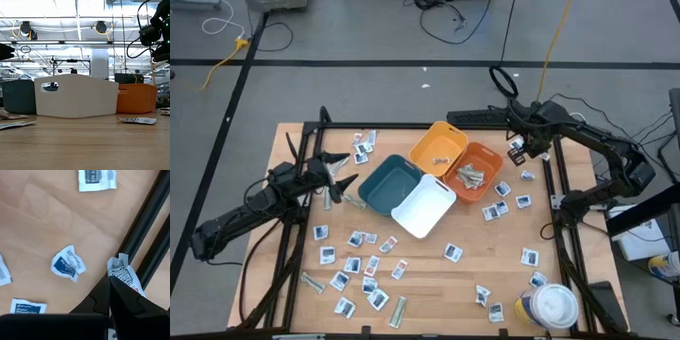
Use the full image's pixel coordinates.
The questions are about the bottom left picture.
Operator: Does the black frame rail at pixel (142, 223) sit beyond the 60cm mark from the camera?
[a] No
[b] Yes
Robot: a
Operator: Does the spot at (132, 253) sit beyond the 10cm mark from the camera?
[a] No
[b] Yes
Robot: b
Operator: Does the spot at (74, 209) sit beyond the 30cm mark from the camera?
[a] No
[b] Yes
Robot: a
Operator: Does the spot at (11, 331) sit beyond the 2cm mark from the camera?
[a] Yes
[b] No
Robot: a
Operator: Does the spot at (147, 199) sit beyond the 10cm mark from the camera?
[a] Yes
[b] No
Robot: a
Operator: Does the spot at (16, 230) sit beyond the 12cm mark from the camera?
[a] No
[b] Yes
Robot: b
